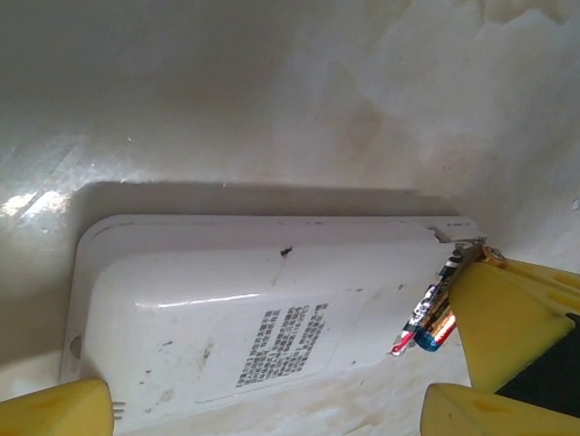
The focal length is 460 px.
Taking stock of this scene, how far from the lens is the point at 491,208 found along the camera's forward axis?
169mm

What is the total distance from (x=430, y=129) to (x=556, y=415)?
7.5 cm

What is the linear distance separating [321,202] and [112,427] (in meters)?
0.071

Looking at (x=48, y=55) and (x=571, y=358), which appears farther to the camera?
(x=571, y=358)

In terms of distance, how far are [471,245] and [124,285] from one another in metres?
0.105

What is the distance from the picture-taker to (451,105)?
0.411 feet

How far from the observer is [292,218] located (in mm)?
112

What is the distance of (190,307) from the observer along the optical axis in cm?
8.6

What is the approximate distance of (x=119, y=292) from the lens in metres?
0.079

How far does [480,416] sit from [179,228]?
2.51 inches

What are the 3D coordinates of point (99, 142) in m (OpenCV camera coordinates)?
(-0.033, -0.013, 0.079)

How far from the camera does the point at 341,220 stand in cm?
12.0

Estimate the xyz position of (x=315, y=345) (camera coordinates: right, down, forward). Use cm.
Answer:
(0.7, 3.3, 11.8)

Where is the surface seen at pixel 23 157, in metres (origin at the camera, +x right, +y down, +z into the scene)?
(-0.044, -0.010, 0.073)

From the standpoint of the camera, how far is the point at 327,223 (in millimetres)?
115

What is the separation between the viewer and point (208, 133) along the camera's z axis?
0.090m

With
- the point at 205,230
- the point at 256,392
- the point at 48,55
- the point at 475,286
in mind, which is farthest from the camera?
the point at 475,286

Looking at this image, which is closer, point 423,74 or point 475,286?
point 423,74

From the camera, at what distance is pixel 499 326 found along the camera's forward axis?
0.437 ft

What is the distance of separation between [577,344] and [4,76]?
135 mm

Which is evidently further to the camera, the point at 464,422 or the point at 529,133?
the point at 529,133

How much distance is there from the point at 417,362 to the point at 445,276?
0.087 m

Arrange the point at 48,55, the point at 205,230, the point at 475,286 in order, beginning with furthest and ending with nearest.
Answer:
the point at 475,286 → the point at 205,230 → the point at 48,55
